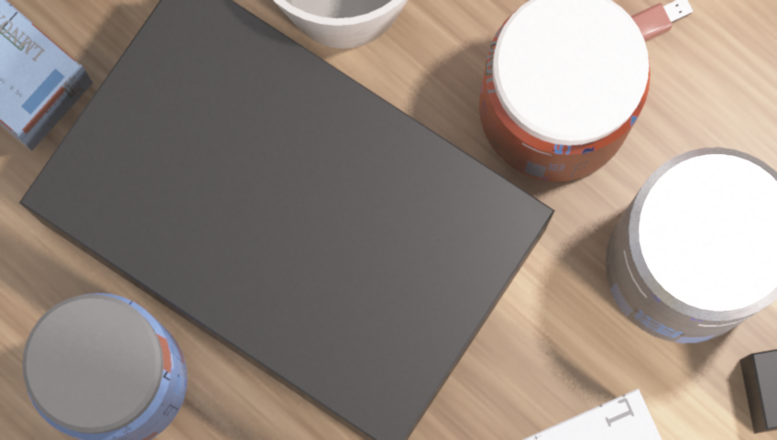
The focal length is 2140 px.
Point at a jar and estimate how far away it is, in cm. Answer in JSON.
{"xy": [563, 87], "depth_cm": 92.1}
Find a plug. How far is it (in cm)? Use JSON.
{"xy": [661, 17], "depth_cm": 101.4}
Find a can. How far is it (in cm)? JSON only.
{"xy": [697, 246], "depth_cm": 89.7}
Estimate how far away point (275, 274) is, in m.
0.941
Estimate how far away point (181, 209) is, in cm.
94.5
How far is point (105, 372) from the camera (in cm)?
90.2
